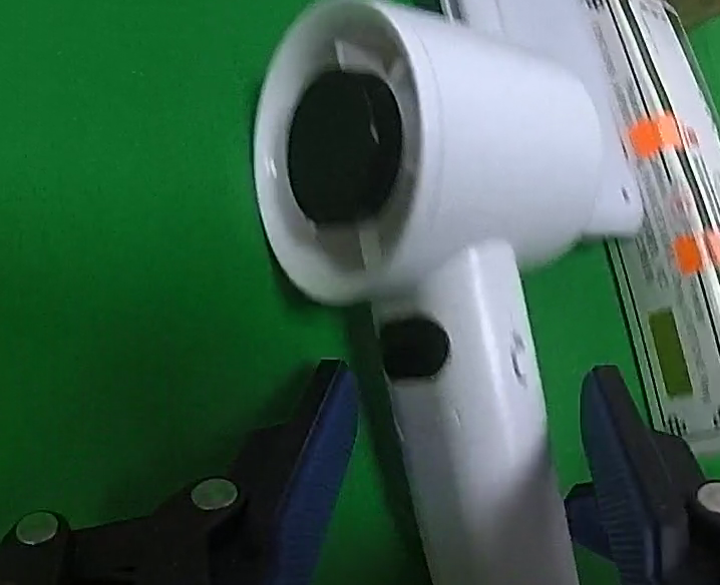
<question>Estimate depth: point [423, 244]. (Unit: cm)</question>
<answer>~10.5 cm</answer>
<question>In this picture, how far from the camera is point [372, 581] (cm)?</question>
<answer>~12.9 cm</answer>
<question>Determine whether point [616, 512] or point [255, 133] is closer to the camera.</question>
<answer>point [616, 512]</answer>
